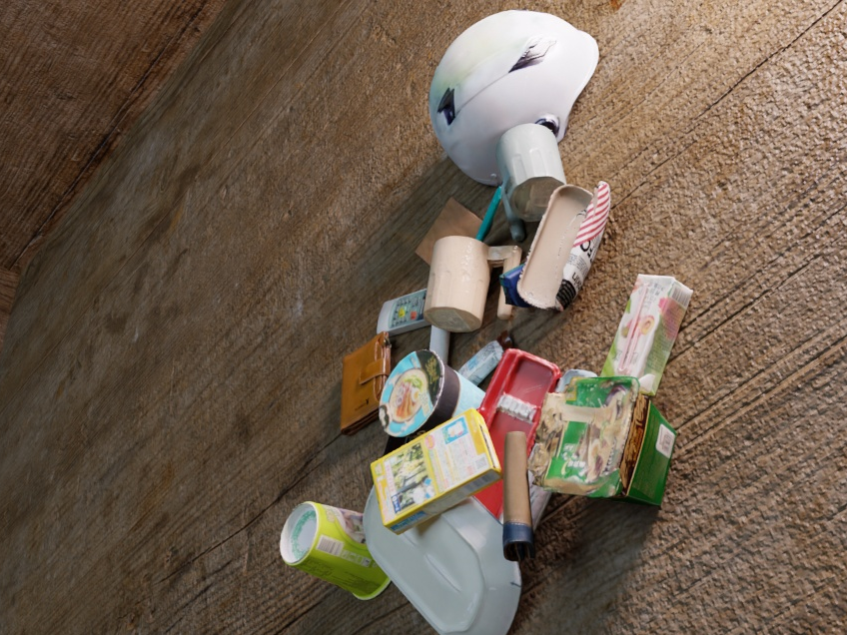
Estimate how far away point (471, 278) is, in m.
1.17
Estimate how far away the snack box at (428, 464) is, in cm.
100.6
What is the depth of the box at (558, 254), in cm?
109.8
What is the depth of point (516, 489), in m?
0.91
